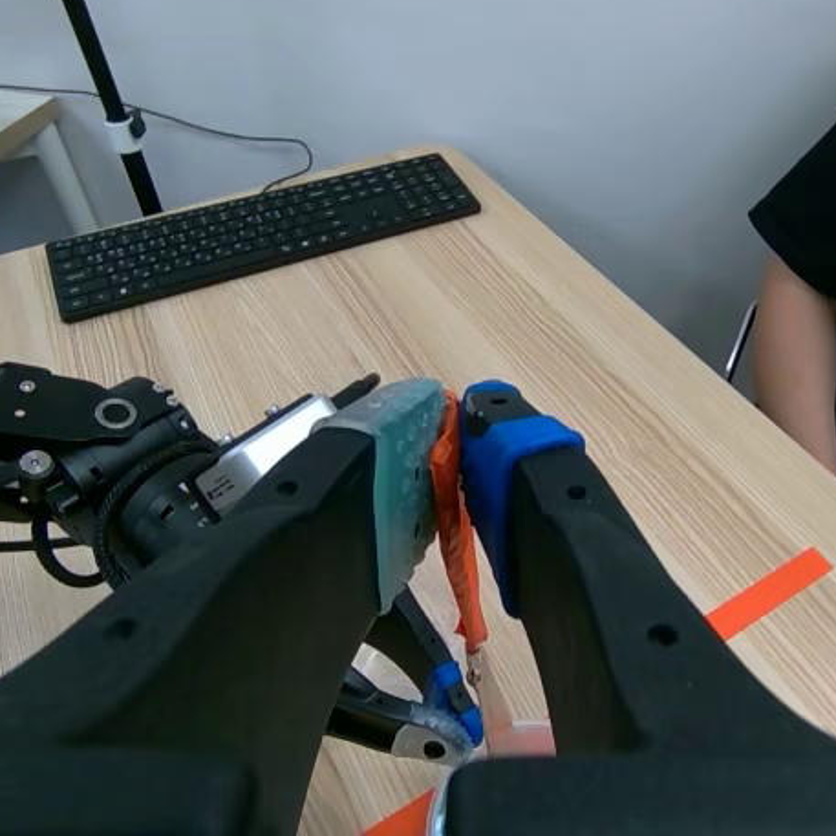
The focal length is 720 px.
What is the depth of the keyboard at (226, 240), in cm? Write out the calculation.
Physical span: about 41.8 cm
Endpoints: (54, 284), (462, 182)
Apparent span = sqrt((462 - 54)^2 + (284 - 182)^2) = 421 px
Depth = focal length * physical span / apparent span = 720 * 41.8 / 421 = 71.5 cm
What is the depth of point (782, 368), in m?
0.711
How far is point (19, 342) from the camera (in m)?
0.621
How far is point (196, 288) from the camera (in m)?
0.681
